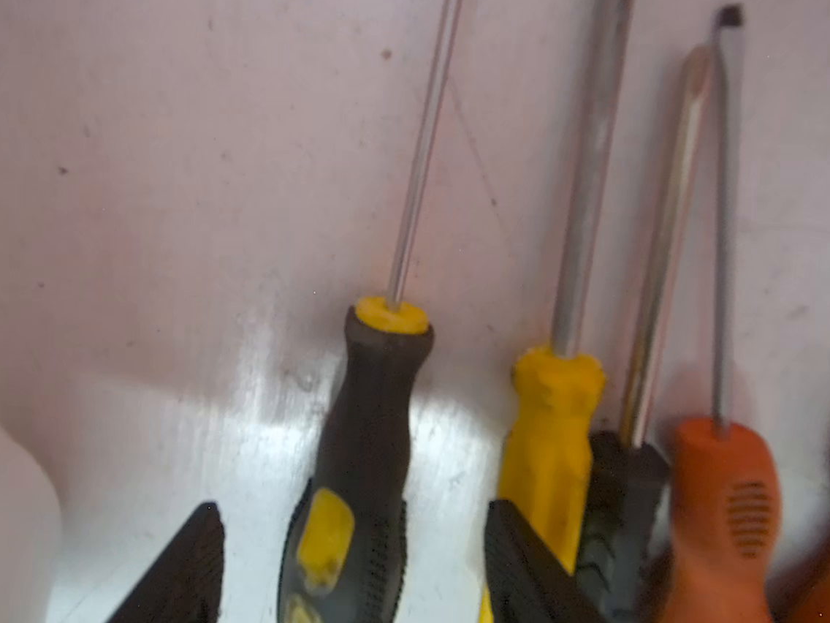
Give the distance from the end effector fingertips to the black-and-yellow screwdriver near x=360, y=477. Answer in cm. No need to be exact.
1 cm
